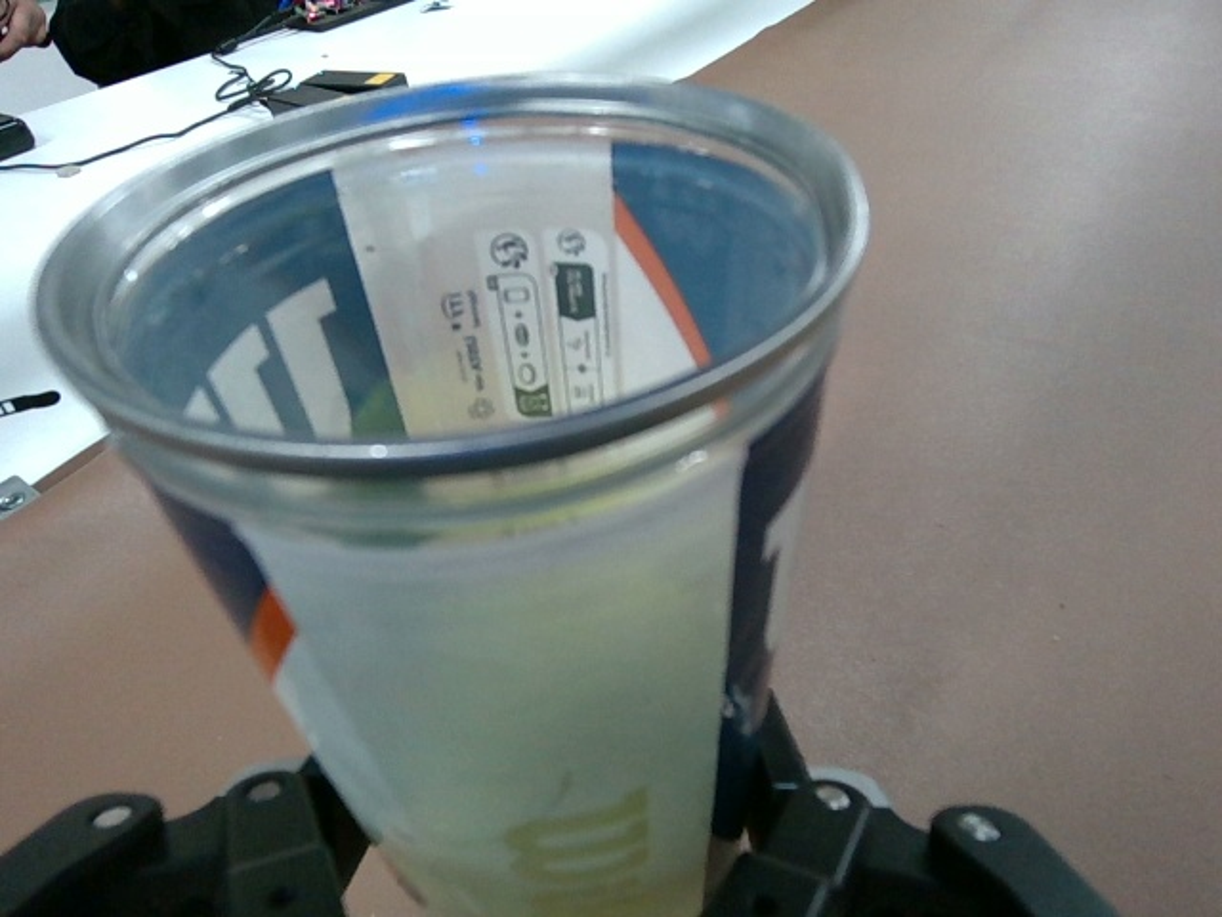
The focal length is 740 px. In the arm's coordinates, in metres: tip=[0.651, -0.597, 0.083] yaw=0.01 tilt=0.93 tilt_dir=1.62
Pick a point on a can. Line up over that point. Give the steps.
Can: pixel (516, 574)
Where the gripper would land: (603, 876)
Gap right in the image ~ 0.009 m, ignoring height (the point only appears left of the landing spot because of the viewpoint)
Gap up in the image ~ -0.035 m, ignoring height (the point only appears above the landing spot because of the viewpoint)
Image right, in the arm's axes = (cos(yaw), sin(yaw)) = (cos(0.01), sin(0.01)) = (1.000, 0.010)
Image up, in the arm's axes = (-sin(yaw), cos(yaw)) = (-0.010, 1.000)
Move = gap right * image right + gap up * image up = 0.009 * (1.000, 0.010) + (-0.035) * (-0.010, 1.000) = (0.009, -0.035) m
New position = tip + move = (0.651, -0.597) + (0.009, -0.035) = (0.660, -0.632) m
Length of the move = sqrt(0.009**2 + (-0.035)**2) = 0.036 m
Already lined up (within 0.02 m)? 0.036 >= 0.02, so no
